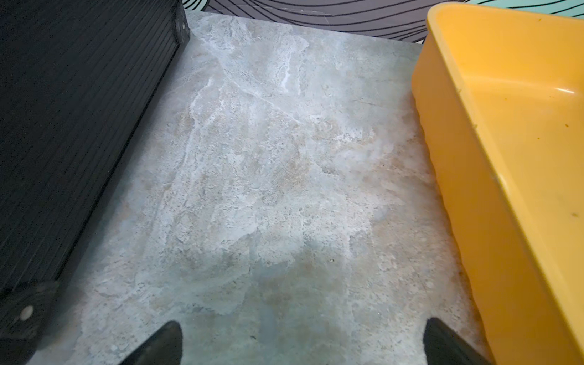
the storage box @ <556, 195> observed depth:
8.0 inches
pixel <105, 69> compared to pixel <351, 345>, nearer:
pixel <351, 345>
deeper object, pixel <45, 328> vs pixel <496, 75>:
pixel <496, 75>
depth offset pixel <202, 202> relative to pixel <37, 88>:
2.5 inches
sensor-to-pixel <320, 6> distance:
13.8 inches
